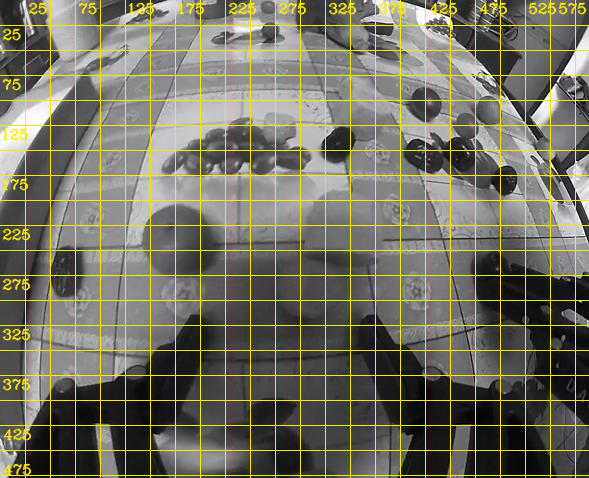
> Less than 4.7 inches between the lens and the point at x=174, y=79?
nope
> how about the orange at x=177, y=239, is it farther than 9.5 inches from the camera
nope
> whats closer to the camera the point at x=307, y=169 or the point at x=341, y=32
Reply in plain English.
That would be the point at x=307, y=169.
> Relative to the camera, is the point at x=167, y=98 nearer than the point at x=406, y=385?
nope
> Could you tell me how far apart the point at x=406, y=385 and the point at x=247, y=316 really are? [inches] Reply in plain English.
That's roughly 3.1 inches.
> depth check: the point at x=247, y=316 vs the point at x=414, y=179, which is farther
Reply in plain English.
The point at x=414, y=179.
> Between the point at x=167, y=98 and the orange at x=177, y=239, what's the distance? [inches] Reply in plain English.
~6.2 inches
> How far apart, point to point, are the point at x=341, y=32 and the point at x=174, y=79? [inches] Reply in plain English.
Around 7.7 inches.
